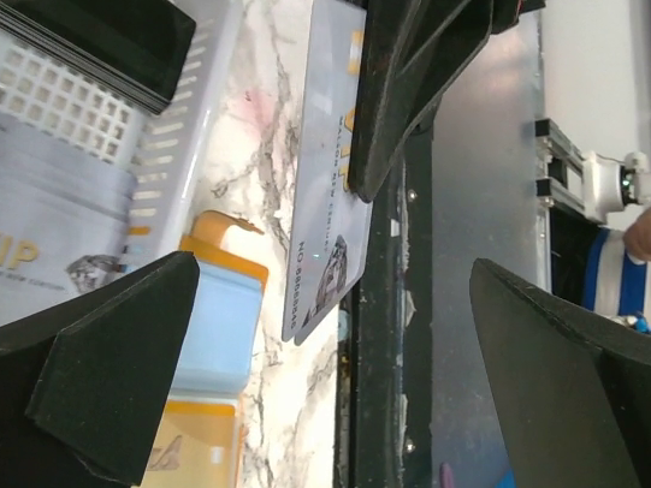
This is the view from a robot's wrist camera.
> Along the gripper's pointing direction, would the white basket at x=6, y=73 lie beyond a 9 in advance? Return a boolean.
False
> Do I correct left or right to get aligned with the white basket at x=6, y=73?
Left
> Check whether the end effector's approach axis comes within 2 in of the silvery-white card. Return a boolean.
True
